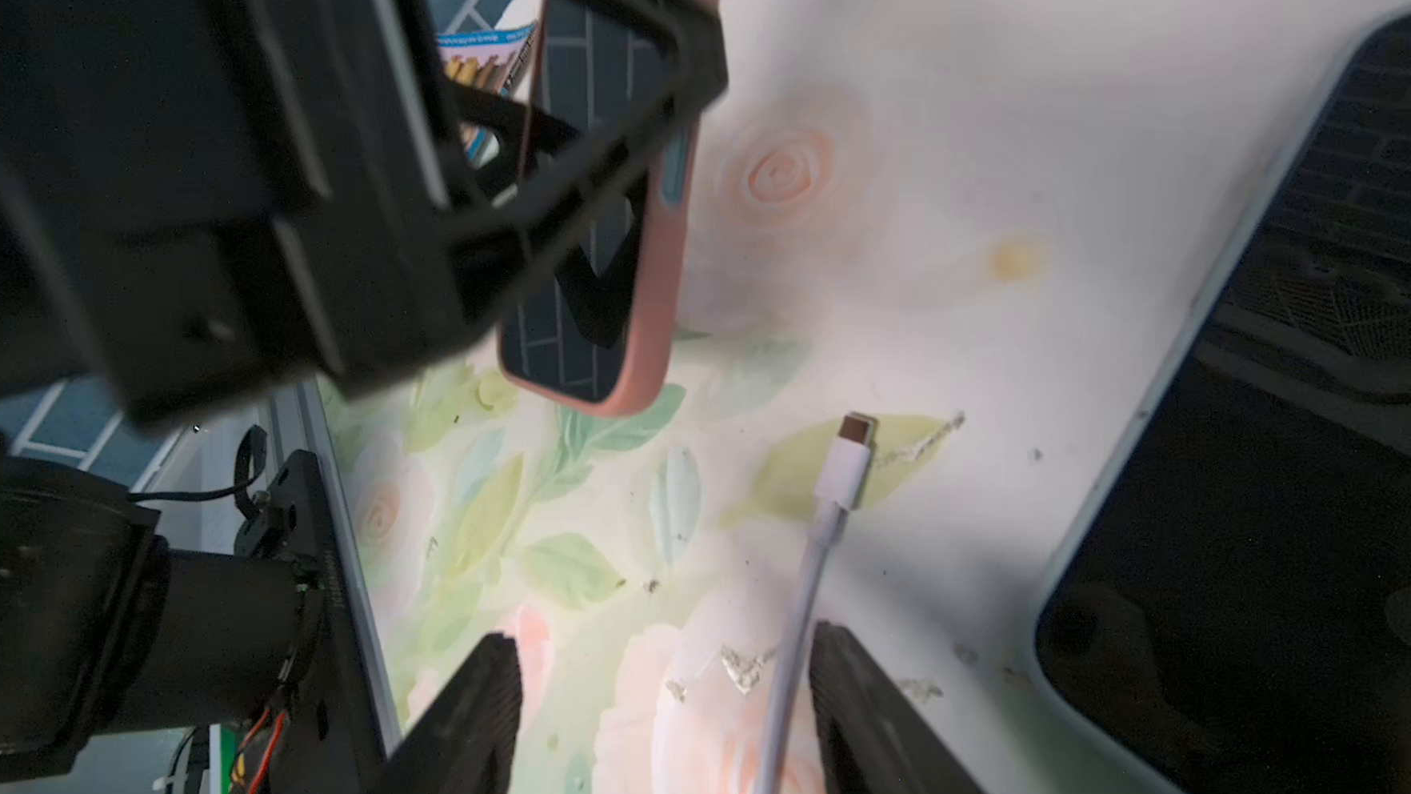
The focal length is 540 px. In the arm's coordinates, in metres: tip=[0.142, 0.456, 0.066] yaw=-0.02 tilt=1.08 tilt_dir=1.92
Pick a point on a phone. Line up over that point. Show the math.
Phone: at (1221, 633)
Where the gripper would land: (784, 655)
Offset right in the picture ≈ 0.083 m
Offset up in the picture ≈ 0.003 m
Picture right, in the arm's axes = (cos(yaw), sin(yaw)) = (cos(-0.02), sin(-0.02)) = (1.000, -0.020)
Picture up, in the arm's axes = (-sin(yaw), cos(yaw)) = (0.020, 1.000)
Move = offset right * picture right + offset up * picture up = 0.083 * (1.000, -0.020) + 0.003 * (0.020, 1.000) = (0.083, 0.001) m
Target = tip + move = (0.142, 0.456) + (0.083, 0.001) = (0.225, 0.457) m
Length of the move = sqrt(0.083^2 + 0.001^2) = 0.083 m
Lined up to begin with (within 0.02 m)? 0.083 >= 0.02, so no
